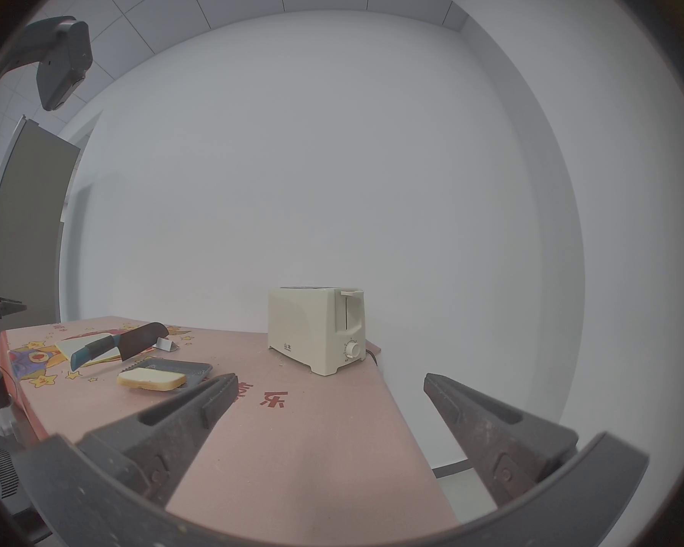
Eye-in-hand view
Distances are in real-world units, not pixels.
point-to-point distance pixel (368, 177)–pixel (404, 329)	546 mm
pixel (473, 363) ↔ pixel (318, 201) distance	832 mm
Euclidean pixel (335, 190)–pixel (181, 198)	628 mm
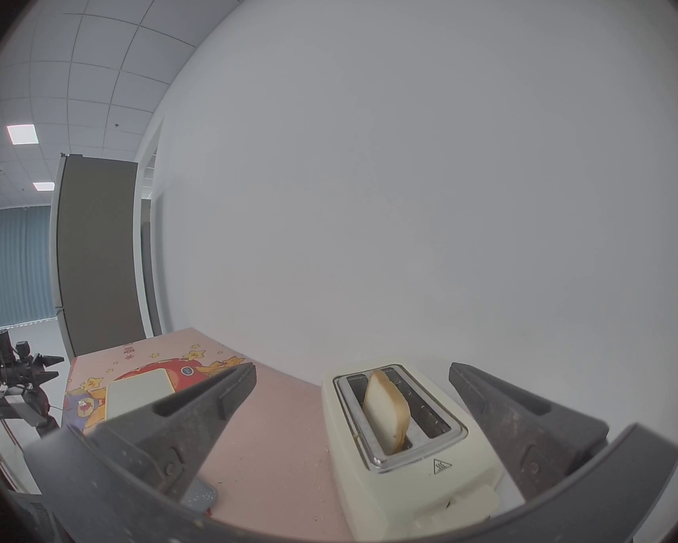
point-to-point distance pixel (311, 177)–pixel (181, 383)	634 mm
pixel (351, 336) ↔ pixel (427, 123) distance	424 mm
Euclidean pixel (355, 249)–pixel (410, 129)	244 mm
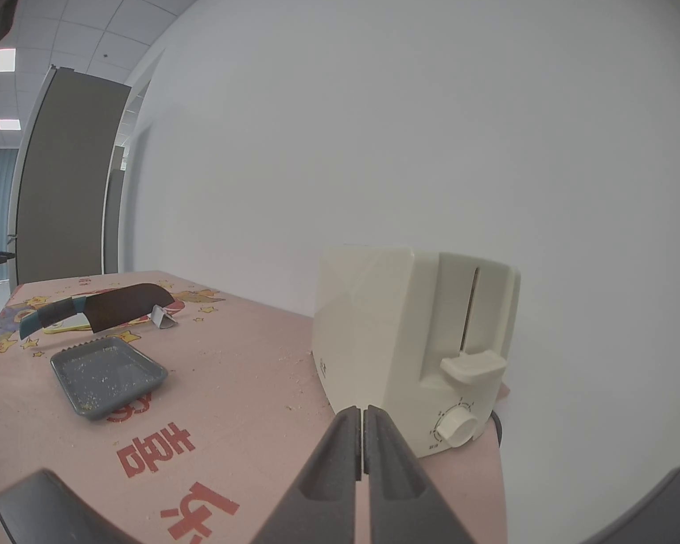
point-to-point distance pixel (429, 236)–pixel (509, 200)	148 mm
pixel (507, 277) ↔ pixel (244, 327) distance	404 mm
Euclidean pixel (262, 308)–pixel (518, 128)	631 mm
